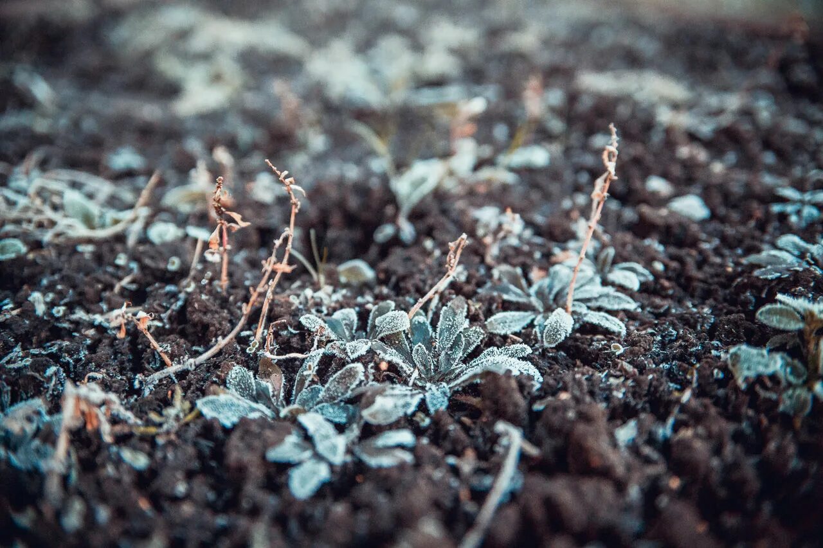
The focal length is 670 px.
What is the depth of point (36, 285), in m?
0.224
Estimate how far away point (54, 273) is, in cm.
22.9
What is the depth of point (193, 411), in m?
0.178
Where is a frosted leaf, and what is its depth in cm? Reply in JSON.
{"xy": [231, 409], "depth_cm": 17.4}
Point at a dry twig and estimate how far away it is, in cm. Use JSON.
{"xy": [259, 288], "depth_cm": 19.1}
